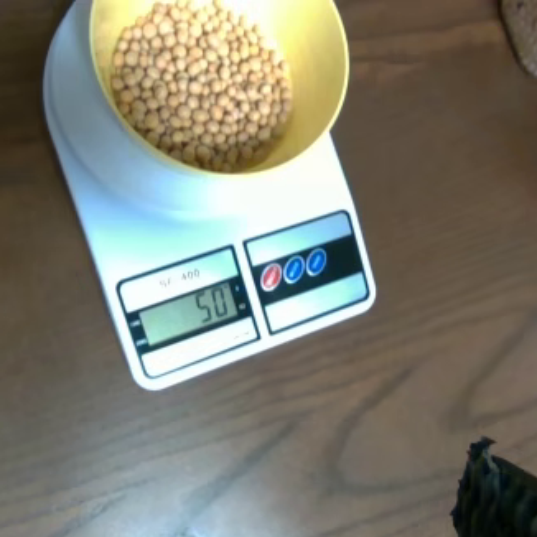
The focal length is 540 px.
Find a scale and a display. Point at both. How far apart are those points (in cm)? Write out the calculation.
Scale: pixel (231, 257), depth ≈ 29.4 cm
Display: pixel (205, 307), depth ≈ 29.2 cm
Difference across the image ≈ 3.1 cm
Depth difference = 29.4 - 29.2 = 0.2 cm
Distance = √(difference across the image² + depth difference²) = √(3.1² + 0.2²) = 3.1 cm
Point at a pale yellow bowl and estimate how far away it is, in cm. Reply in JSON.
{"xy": [315, 88], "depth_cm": 26.7}
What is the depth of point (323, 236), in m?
0.308
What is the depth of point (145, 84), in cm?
25.9
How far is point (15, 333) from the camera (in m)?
0.286
